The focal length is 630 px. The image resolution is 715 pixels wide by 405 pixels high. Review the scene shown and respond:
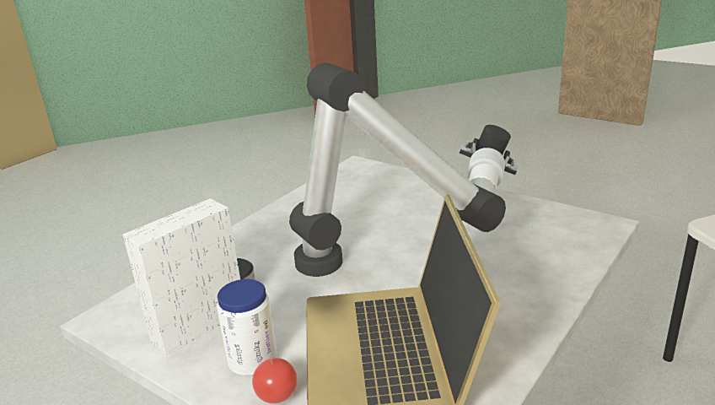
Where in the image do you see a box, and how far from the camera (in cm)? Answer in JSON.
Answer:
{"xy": [182, 272], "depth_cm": 106.7}

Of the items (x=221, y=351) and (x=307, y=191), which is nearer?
(x=221, y=351)

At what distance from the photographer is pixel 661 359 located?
1897 mm

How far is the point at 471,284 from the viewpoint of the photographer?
93.3 centimetres

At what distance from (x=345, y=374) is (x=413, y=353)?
0.120 meters

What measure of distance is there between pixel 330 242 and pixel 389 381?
36.2cm

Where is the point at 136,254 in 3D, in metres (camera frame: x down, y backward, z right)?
(0.084, -1.018, -0.357)

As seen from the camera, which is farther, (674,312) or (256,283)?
(674,312)

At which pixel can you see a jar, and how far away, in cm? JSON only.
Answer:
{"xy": [246, 325], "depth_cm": 98.5}

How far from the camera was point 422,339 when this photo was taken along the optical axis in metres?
1.073

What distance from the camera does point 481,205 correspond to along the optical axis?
1.204 metres

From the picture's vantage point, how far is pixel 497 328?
110.8cm

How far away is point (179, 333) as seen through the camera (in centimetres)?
110.0

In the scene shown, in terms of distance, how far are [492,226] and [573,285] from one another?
18.9 cm

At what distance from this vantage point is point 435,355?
1.037m

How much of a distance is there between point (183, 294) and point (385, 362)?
0.364 m

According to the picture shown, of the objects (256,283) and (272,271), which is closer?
(256,283)

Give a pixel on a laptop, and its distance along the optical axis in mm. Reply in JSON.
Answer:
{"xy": [405, 331], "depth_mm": 1096}

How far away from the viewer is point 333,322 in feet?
3.708

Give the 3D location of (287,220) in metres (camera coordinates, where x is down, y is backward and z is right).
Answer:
(0.043, -1.512, -0.169)
